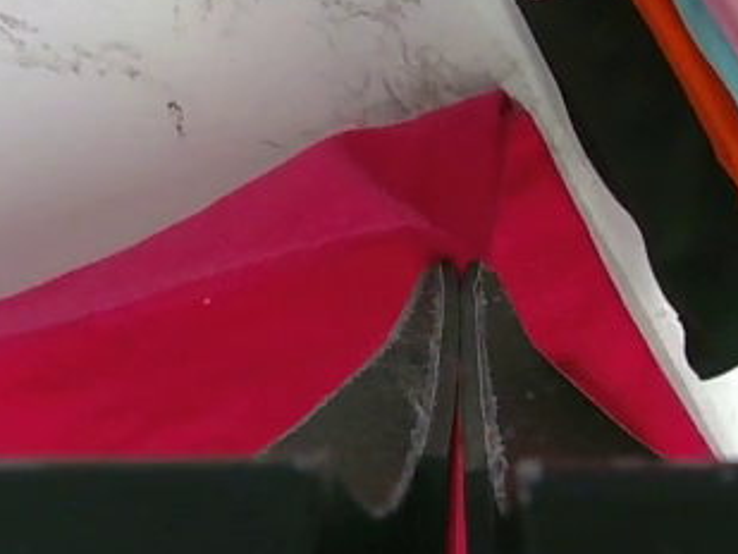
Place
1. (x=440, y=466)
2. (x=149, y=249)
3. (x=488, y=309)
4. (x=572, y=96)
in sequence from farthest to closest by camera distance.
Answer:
(x=149, y=249), (x=572, y=96), (x=488, y=309), (x=440, y=466)

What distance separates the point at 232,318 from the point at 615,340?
89 millimetres

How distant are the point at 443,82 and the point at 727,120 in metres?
0.076

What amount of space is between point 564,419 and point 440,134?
0.447ft

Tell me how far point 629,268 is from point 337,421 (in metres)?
0.147

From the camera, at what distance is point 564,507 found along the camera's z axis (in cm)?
3.4

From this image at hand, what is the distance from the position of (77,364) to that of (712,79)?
143 mm

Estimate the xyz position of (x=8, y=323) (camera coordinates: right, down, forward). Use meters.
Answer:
(-0.079, 0.010, 0.218)

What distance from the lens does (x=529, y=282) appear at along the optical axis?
0.220 meters

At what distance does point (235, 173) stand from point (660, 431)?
4.73 inches

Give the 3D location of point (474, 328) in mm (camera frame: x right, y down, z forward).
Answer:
(13, 6, 116)

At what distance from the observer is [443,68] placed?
0.717 ft

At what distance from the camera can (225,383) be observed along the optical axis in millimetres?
211

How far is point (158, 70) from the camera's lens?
22.9cm

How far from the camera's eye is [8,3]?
0.232 meters

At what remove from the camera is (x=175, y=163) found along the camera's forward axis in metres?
0.233

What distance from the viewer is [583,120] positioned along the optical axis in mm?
184

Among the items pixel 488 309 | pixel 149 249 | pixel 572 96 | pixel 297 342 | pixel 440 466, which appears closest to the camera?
pixel 440 466

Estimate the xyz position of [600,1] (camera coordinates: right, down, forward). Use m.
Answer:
(0.046, -0.055, 0.178)

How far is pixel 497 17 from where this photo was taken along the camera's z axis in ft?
0.703

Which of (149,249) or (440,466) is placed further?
(149,249)

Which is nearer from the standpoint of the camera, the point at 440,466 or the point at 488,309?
the point at 440,466
